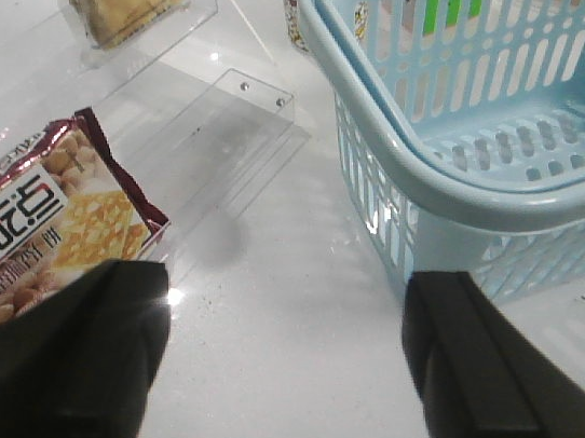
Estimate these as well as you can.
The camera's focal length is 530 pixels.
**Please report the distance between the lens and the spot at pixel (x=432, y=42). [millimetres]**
The range from the camera to the spot at pixel (x=432, y=42) is 410 mm.

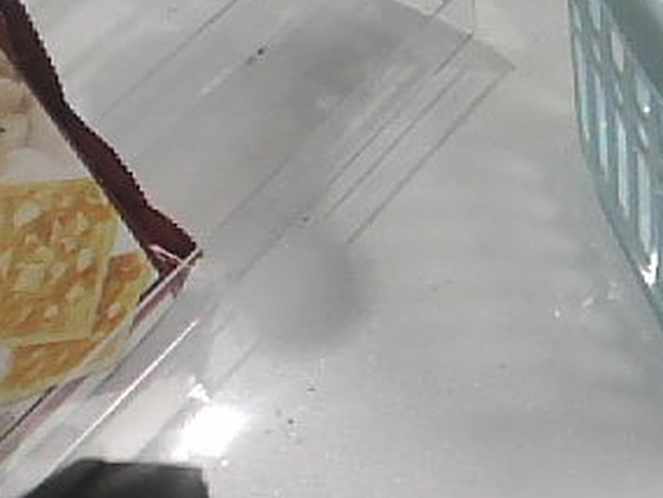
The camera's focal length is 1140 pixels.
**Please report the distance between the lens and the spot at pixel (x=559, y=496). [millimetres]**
The range from the camera to the spot at pixel (x=559, y=496) is 372 mm.

